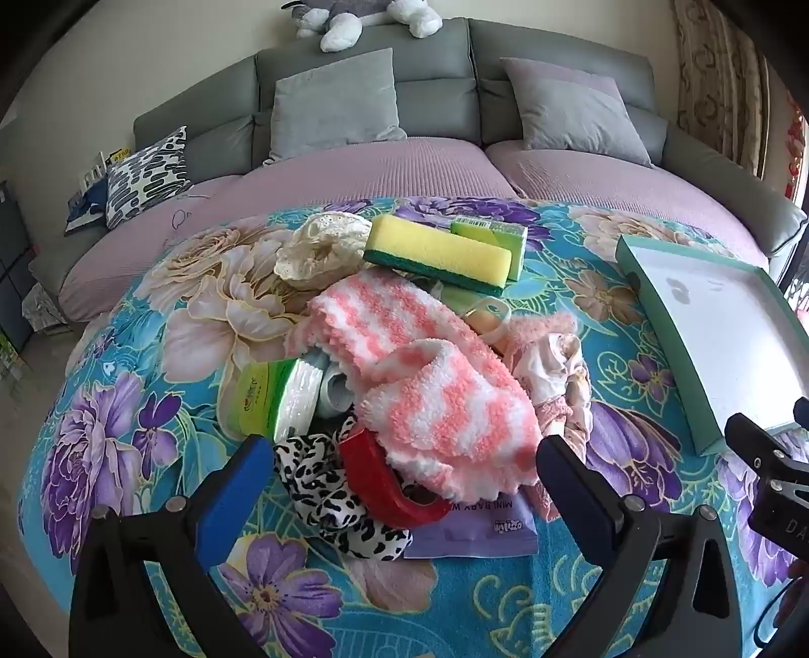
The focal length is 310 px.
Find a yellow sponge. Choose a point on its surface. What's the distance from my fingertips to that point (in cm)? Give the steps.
Where the fingertips would meet: pixel (402, 429), depth ~ 13.1 cm
Yellow sponge: pixel (397, 243), depth ~ 18.9 cm
Ahead = object depth - fingertip depth = 18.9 - 13.1 = 5.8 cm
Right of the fingertips ~ -0.3 cm
Down from the fingertips ~ -10.1 cm
Total distance = sqrt(ahead**2 + right**2 + down**2) = sqrt(5.8**2 + (-0.3)**2 + (-10.1)**2) = 11.7 cm
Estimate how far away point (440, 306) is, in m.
0.181
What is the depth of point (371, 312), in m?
0.191
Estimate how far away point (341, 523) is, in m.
0.107
